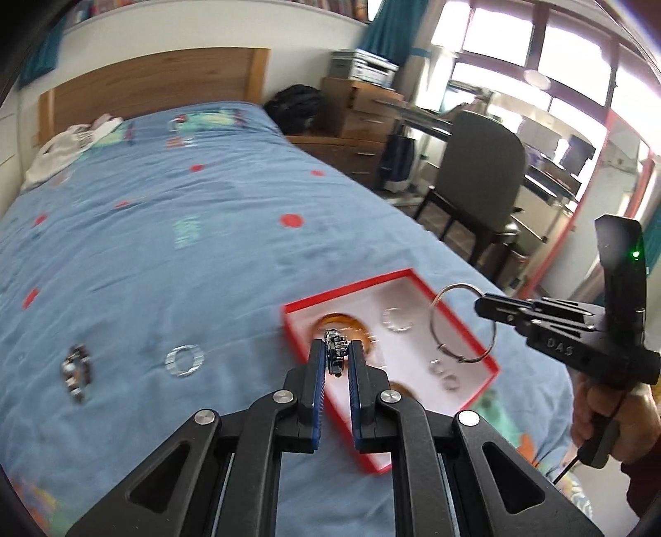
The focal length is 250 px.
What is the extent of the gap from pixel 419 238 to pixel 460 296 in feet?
0.594

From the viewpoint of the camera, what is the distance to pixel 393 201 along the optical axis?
1.872 metres

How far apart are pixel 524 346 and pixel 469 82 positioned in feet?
6.007

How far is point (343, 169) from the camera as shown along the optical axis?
172.0cm

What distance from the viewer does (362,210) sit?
571 mm

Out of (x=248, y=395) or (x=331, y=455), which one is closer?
(x=331, y=455)

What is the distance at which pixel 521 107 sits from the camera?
3.392 feet

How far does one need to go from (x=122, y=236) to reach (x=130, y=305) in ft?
0.627

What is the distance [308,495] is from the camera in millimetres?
168

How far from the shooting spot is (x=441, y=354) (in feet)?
1.037

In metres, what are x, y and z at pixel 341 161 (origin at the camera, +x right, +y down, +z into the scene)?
(0.042, -0.844, 1.655)

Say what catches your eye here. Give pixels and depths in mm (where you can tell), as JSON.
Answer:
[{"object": "beaded bracelet", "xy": [76, 372]}, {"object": "red jewelry box", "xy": [343, 289], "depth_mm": 324}, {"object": "silver chain bracelet", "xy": [336, 349]}]

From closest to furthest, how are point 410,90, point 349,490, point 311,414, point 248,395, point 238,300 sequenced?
point 311,414, point 349,490, point 248,395, point 238,300, point 410,90

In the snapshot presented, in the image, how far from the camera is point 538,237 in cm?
114.7

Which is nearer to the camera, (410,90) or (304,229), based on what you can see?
(304,229)

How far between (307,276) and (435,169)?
1708mm

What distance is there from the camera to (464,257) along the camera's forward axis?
1505 mm

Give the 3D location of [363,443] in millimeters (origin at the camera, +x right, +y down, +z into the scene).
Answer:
(8, 47, 63)
